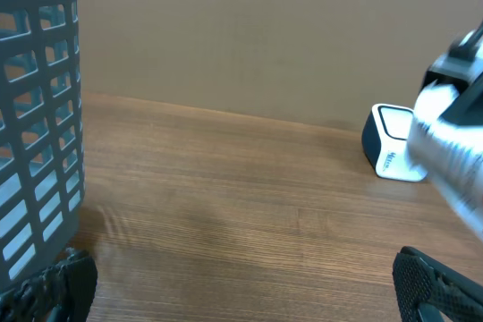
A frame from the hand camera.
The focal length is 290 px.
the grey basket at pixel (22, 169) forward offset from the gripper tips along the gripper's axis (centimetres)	9.5
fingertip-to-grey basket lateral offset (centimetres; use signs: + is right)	-14.6
